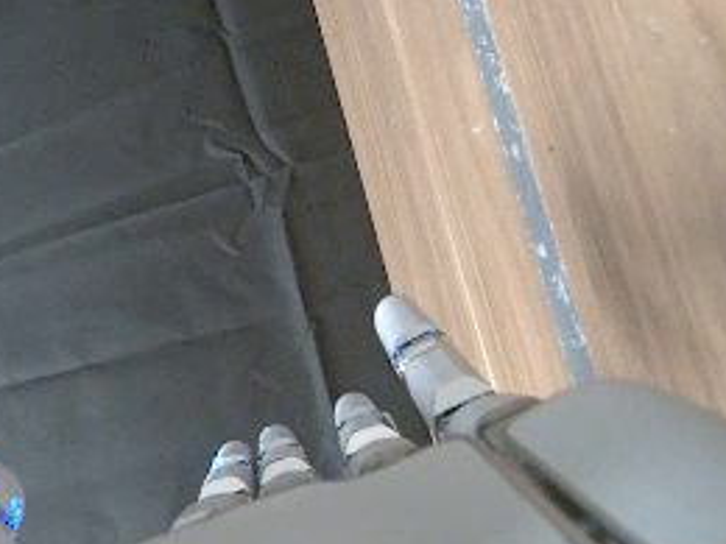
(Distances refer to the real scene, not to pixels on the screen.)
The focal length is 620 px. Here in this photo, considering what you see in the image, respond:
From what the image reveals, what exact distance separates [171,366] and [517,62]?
313 mm

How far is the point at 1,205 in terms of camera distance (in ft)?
1.524

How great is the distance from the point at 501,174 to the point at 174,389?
0.927 ft

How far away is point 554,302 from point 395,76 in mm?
170

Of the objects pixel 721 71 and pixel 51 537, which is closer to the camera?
pixel 721 71

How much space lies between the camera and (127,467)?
1.418 ft

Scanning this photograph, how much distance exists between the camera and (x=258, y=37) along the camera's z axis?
52.8cm

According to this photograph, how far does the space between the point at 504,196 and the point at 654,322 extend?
0.296 ft

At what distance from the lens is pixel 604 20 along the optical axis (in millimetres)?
204

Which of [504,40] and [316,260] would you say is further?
[316,260]

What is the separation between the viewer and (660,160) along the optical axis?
0.196m

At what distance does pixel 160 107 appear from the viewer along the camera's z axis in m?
0.504

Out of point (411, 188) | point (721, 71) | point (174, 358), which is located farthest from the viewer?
point (174, 358)

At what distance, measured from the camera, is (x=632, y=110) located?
201 mm

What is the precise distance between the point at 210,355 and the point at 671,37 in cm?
35.5

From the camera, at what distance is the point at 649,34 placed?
0.620 feet

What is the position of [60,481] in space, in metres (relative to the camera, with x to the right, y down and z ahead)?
(-0.227, 0.146, 0.421)

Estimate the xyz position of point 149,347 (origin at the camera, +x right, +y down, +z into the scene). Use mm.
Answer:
(-165, 53, 456)

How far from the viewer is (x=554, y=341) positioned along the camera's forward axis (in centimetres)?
27.7

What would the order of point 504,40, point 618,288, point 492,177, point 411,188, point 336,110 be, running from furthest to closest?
1. point 336,110
2. point 411,188
3. point 492,177
4. point 504,40
5. point 618,288

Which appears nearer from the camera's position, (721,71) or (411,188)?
(721,71)

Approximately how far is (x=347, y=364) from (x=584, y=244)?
27.2cm

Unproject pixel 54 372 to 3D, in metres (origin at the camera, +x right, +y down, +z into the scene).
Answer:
(-0.239, 0.071, 0.439)
